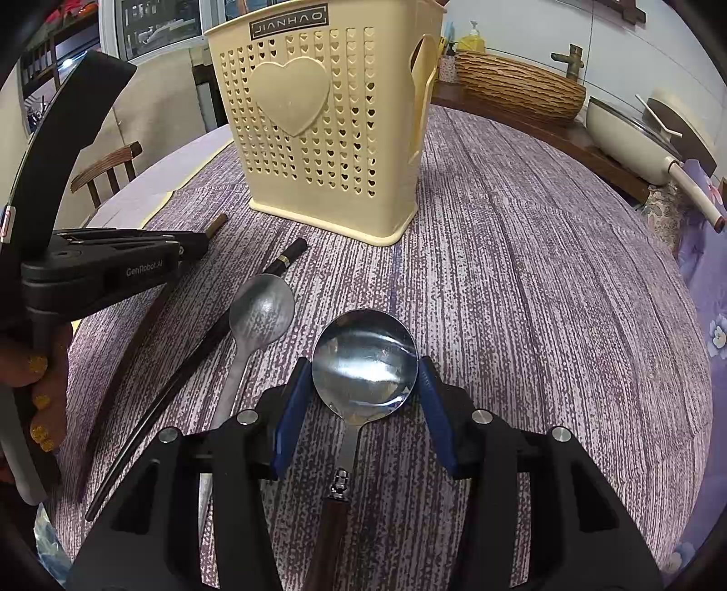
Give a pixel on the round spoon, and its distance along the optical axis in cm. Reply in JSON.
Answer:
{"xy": [365, 363], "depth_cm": 11.1}

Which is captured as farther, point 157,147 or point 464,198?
point 157,147

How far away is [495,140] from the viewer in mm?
339

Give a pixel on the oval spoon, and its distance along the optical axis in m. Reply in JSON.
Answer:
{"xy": [261, 309], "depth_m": 0.137}

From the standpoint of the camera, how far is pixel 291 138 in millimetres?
147

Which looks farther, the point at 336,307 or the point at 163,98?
the point at 163,98

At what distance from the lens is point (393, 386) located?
4.31 inches

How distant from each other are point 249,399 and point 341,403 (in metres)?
0.046

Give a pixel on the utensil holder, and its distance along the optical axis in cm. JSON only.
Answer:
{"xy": [327, 132], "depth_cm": 13.6}

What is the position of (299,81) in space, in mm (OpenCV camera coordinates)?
(-34, -111, 113)

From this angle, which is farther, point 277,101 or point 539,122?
point 539,122

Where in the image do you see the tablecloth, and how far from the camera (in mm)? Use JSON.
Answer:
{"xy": [523, 296], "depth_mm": 155}

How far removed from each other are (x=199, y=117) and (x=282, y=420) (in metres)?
1.059

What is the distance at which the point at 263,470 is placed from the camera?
6.0cm

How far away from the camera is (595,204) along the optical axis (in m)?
0.243

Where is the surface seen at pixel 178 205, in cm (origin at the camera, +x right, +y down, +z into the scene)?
(-19.1, -9.1, 23.1)

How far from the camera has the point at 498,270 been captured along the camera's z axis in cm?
16.9

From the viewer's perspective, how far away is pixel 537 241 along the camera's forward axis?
18.9 cm

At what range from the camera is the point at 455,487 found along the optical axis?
0.301 ft

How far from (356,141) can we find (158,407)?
0.176 meters

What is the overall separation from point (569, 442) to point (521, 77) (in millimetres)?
691
